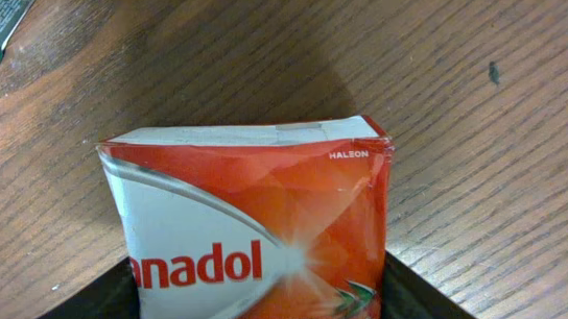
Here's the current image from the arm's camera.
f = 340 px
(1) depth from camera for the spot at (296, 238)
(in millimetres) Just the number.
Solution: 72
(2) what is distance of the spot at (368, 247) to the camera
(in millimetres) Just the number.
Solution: 75
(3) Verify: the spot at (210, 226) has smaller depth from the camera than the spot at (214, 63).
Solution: yes
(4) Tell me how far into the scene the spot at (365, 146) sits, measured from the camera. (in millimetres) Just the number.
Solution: 72
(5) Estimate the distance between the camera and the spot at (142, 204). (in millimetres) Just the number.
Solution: 70
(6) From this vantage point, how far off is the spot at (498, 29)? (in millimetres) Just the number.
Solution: 102
